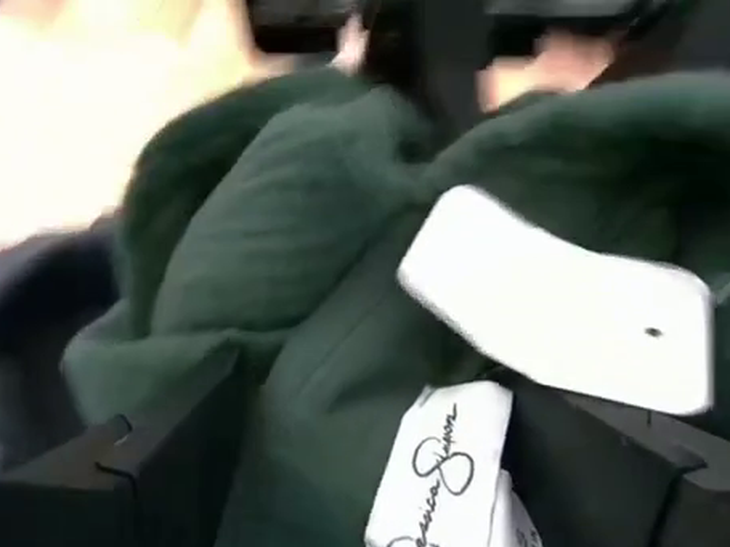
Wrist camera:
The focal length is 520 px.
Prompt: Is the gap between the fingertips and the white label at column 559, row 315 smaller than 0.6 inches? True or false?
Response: false

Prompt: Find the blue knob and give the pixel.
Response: not in the image

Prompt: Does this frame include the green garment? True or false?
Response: true

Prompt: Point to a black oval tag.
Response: black oval tag not found

